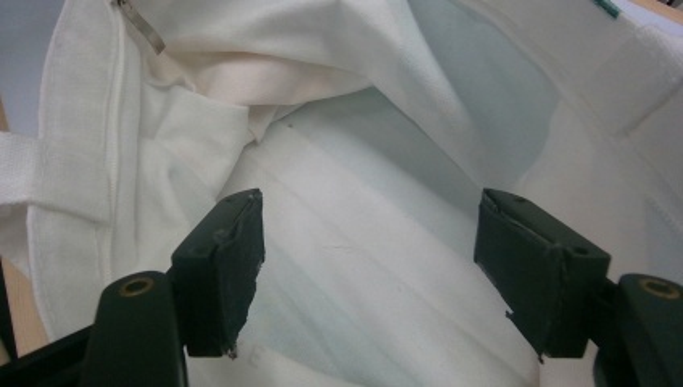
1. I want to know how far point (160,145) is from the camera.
around 18.7 cm
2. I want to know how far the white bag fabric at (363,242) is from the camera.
around 20.1 cm
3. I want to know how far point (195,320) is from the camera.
around 7.0 cm
